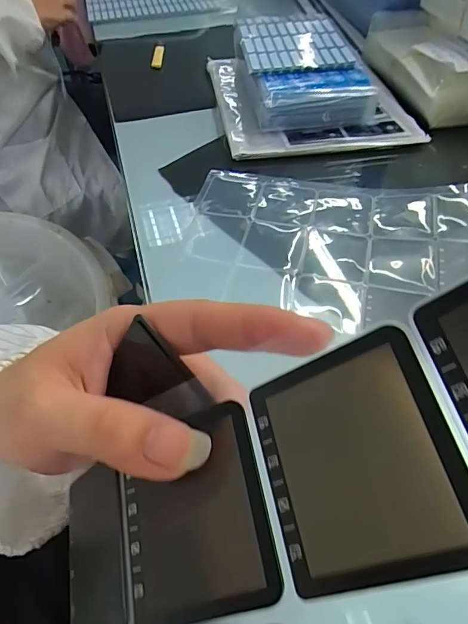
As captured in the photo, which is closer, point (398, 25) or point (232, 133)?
point (232, 133)

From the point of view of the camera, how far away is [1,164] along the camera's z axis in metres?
0.787

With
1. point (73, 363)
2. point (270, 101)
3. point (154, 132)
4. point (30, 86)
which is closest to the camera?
point (73, 363)

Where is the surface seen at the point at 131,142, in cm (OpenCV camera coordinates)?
(-13.3, -21.9, 56.8)

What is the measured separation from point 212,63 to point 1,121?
407 mm

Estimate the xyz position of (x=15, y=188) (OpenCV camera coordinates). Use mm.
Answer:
(-404, -228, 813)

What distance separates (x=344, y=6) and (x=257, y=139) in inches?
18.54

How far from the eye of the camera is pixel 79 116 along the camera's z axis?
842mm

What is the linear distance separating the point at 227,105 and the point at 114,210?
407 millimetres

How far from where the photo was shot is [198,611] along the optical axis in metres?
0.120

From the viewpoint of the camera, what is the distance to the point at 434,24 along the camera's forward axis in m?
0.582

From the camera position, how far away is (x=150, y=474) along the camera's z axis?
135 millimetres

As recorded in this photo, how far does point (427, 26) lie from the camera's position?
1.911ft

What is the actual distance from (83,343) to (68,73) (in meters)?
1.284

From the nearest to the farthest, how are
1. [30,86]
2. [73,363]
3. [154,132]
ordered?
[73,363]
[154,132]
[30,86]

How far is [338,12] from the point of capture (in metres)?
0.783

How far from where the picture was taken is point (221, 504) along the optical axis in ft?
0.525

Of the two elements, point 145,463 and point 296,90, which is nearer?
point 145,463

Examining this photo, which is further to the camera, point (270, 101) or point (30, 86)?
point (30, 86)

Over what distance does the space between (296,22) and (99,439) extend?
0.604 m

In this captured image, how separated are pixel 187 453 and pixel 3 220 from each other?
28.73 inches

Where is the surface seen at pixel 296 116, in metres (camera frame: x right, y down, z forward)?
(0.065, -0.204, 0.457)

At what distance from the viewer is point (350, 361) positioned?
117 millimetres
